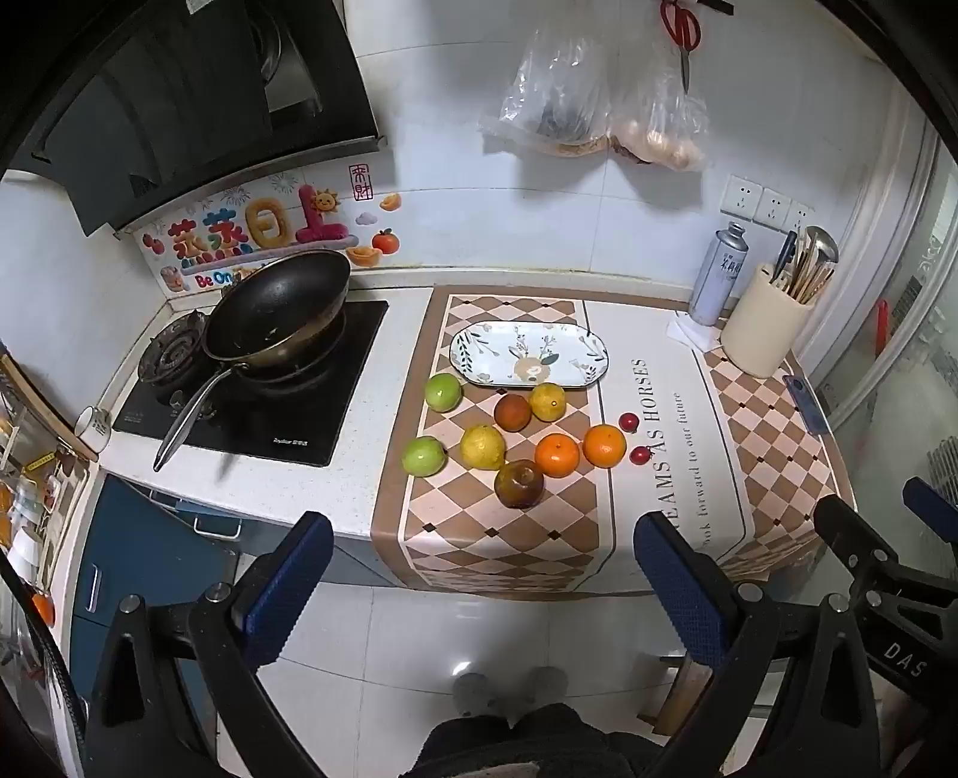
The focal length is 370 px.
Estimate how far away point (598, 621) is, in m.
1.015
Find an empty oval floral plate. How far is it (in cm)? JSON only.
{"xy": [479, 347], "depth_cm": 65.9}
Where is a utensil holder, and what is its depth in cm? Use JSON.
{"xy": [764, 334], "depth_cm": 54.4}
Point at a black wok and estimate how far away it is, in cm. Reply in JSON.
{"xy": [278, 305], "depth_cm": 66.4}
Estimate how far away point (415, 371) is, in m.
0.640
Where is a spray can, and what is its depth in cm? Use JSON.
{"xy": [715, 276], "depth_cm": 61.5}
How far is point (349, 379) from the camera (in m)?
0.627
